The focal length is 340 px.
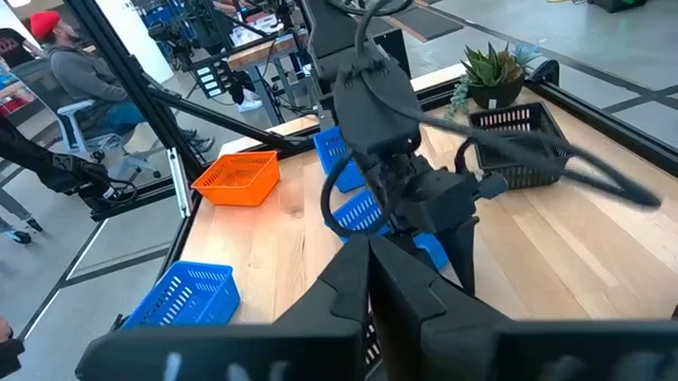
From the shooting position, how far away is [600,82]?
2.148 metres

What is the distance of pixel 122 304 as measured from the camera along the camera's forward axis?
6.064 feet

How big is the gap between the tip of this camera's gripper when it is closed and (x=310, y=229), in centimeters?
44.9

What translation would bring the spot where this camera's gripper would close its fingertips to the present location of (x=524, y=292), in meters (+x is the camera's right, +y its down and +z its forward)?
(0.188, 0.090, 0.253)

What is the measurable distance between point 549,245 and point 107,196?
89.5 cm

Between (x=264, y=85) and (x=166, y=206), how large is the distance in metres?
1.225

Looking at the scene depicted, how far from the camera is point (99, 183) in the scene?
31.52 inches

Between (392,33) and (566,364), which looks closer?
(566,364)

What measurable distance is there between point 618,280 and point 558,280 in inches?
2.03

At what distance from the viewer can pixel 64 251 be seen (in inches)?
99.05

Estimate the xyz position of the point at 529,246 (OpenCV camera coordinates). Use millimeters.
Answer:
(226, 66, 405)

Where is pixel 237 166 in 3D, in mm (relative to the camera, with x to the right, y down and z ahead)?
(-212, -50, 729)

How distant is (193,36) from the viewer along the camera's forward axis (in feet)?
6.939

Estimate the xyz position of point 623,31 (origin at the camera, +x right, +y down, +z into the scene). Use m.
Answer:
(2.162, -1.204, 2.580)

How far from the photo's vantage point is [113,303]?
6.162 ft

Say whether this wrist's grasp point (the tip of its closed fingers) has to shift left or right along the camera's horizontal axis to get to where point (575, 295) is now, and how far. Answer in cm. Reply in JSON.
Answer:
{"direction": "right", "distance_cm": 22.9}

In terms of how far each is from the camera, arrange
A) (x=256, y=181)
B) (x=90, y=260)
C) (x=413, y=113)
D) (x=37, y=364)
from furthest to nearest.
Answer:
(x=90, y=260) → (x=37, y=364) → (x=256, y=181) → (x=413, y=113)

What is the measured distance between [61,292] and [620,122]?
277.1cm

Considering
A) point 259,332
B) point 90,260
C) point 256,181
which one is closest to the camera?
point 259,332

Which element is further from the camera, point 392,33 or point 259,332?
point 392,33

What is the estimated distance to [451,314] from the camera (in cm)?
6.0

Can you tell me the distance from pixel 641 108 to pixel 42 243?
13.704ft

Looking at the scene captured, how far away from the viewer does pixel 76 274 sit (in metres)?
2.224

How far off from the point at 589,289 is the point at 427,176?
0.223 meters

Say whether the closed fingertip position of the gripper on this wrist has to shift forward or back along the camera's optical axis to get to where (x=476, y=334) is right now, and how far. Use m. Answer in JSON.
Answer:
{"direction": "back", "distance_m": 0.067}

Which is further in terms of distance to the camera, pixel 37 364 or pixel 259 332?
pixel 37 364

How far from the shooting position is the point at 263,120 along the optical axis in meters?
2.517
